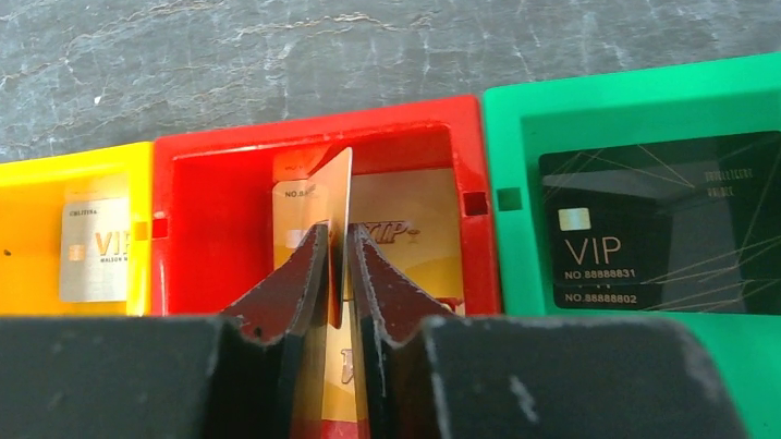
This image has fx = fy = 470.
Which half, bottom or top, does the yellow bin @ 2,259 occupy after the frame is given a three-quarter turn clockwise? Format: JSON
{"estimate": "bottom"}

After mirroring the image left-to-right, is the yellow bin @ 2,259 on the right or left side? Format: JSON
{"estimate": "right"}

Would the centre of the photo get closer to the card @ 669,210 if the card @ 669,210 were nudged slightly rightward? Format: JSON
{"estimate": "no"}

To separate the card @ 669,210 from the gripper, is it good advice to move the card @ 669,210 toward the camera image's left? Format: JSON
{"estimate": "no"}

